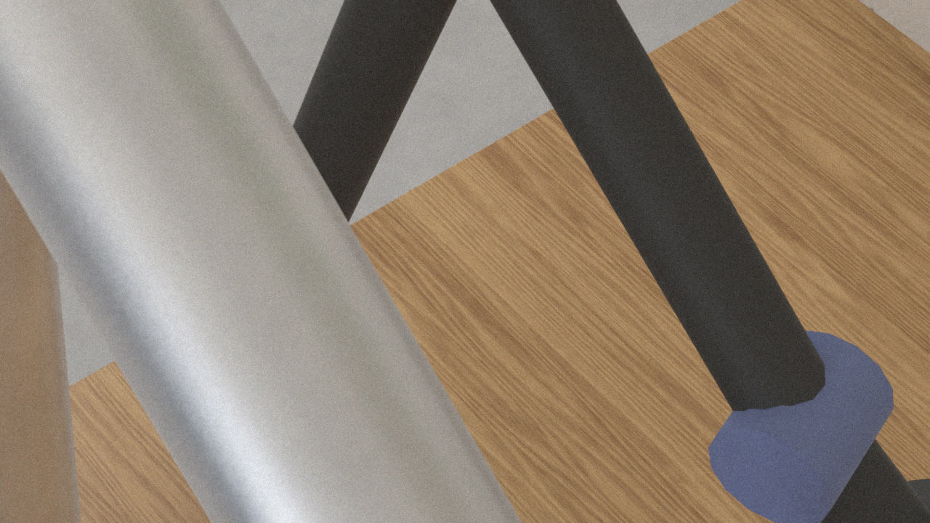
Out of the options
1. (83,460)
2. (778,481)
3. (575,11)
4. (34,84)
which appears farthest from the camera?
(83,460)

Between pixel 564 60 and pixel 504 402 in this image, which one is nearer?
pixel 564 60

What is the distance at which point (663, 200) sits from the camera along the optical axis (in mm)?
760

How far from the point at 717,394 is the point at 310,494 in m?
0.80

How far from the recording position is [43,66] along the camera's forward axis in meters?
0.43

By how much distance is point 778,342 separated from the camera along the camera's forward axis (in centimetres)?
78.1

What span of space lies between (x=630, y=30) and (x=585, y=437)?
48.5 centimetres

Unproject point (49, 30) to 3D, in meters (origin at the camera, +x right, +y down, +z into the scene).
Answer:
(-0.088, -0.049, 0.431)

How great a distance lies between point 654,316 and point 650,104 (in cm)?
51.8

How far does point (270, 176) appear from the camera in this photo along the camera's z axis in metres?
0.45

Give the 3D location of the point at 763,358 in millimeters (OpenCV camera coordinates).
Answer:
(114, 37, 780)

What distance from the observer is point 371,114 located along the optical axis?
2.778 feet

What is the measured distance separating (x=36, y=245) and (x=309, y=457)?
0.21 metres

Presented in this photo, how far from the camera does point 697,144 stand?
0.77 m

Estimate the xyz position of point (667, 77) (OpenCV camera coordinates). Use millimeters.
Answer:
(138, -125, 1396)

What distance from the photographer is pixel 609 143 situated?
753 mm

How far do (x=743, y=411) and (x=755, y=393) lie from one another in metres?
0.01

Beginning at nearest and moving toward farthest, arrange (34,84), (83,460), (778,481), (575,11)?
(34,84) → (575,11) → (778,481) → (83,460)

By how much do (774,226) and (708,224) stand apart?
1.822 feet

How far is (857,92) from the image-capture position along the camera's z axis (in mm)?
1389

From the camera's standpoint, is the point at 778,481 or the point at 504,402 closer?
the point at 778,481

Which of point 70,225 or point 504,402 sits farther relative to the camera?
point 504,402

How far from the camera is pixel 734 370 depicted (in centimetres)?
78.5
